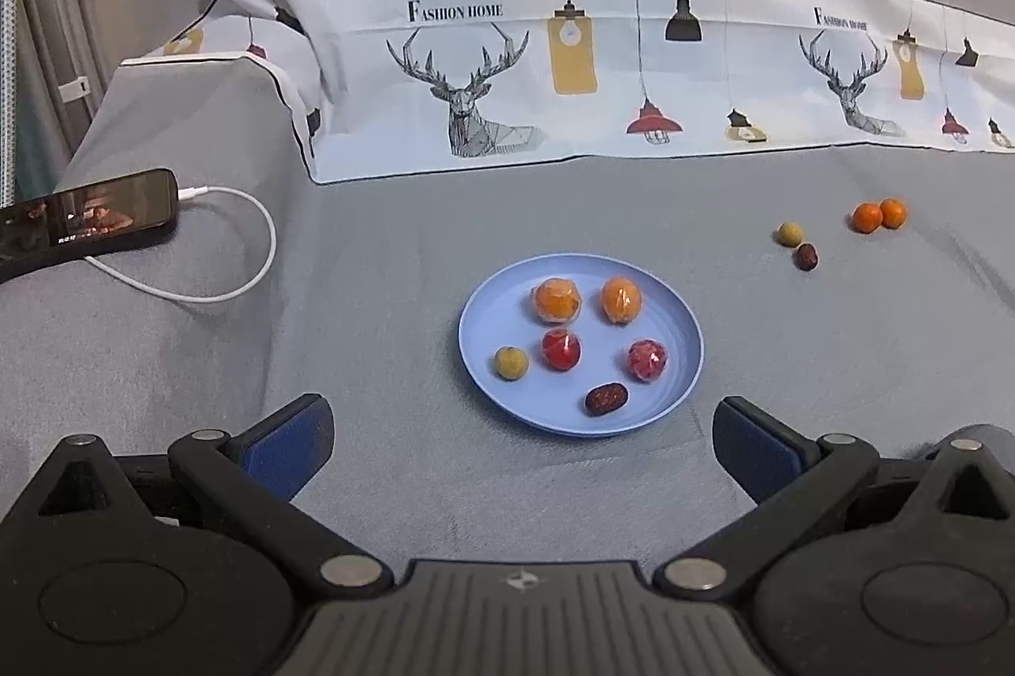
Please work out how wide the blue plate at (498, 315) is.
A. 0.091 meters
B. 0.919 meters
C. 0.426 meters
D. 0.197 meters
D. 0.197 meters
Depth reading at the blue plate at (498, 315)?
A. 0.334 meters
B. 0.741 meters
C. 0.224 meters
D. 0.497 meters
D. 0.497 meters
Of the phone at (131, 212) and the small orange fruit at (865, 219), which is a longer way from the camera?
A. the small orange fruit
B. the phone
A. the small orange fruit
